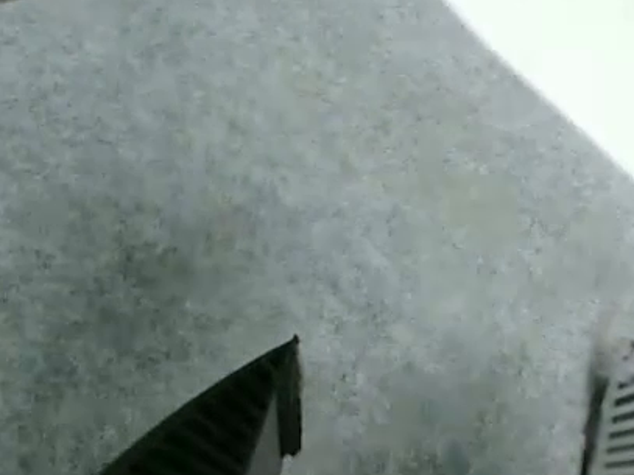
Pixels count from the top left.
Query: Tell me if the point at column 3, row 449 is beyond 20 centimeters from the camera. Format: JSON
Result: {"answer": true}
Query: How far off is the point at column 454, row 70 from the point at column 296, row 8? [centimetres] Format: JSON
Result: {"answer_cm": 12.2}
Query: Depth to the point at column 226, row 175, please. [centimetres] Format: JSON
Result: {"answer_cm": 39.5}
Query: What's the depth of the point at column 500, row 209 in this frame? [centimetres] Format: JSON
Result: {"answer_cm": 44.1}
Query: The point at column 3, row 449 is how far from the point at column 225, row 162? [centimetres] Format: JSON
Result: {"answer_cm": 18.7}
